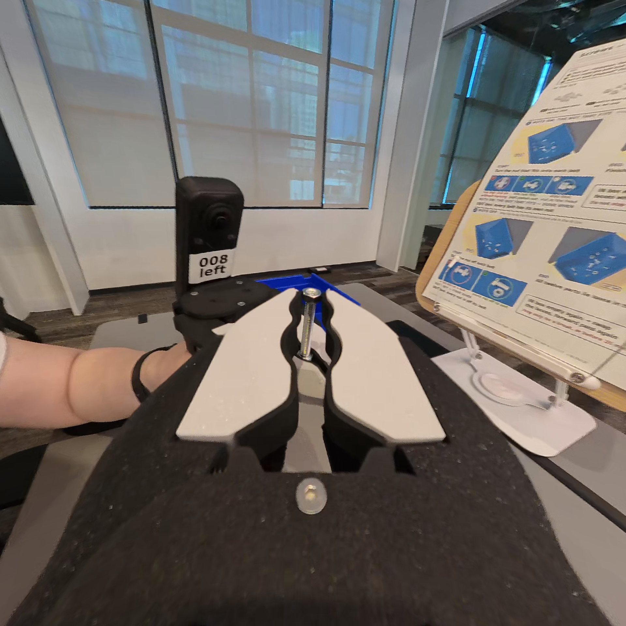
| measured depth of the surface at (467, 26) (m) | 2.44 |
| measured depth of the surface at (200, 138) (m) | 2.40 |
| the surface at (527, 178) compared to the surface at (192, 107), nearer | surface at (527, 178) |
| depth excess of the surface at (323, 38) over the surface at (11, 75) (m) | 0.80 |
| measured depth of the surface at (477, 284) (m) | 0.41 |
